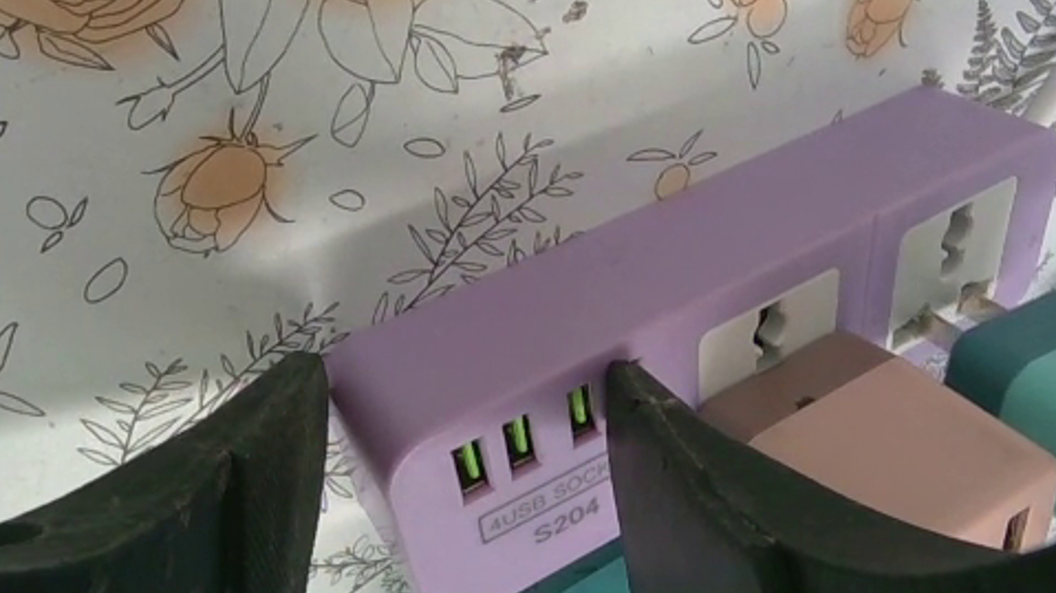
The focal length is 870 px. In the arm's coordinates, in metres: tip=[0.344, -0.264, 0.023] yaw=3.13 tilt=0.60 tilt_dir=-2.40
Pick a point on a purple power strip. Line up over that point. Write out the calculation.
Purple power strip: at (426, 384)
Where the gripper would land: (462, 375)
Gap right in the picture ≈ -0.008 m
Gap up in the picture ≈ 0.002 m
Picture right, in the arm's axes = (cos(yaw), sin(yaw)) = (cos(3.13), sin(3.13)) = (-1.000, 0.012)
Picture up, in the arm's axes = (-sin(yaw), cos(yaw)) = (-0.012, -1.000)
Move = gap right * picture right + gap up * picture up = -0.008 * (-1.000, 0.012) + 0.002 * (-0.012, -1.000) = (0.008, -0.002) m
Target = tip + move = (0.344, -0.264) + (0.008, -0.002) = (0.352, -0.266) m
Length of the move = sqrt(0.008^2 + (-0.002)^2) = 0.008 m
Lined up before the move (within 0.02 m)? 0.008 < 0.02, so yes
